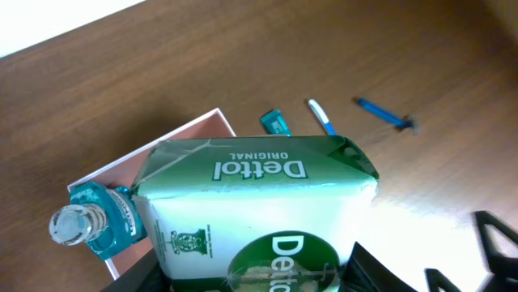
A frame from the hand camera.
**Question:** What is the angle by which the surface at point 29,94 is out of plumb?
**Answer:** About 90 degrees.

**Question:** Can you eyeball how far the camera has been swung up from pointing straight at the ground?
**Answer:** About 15 degrees.

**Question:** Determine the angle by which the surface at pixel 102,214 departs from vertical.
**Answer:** About 0 degrees.

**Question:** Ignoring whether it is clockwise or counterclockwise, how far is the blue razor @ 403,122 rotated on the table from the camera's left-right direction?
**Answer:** About 17 degrees.

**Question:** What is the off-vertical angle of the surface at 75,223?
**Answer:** About 89 degrees.

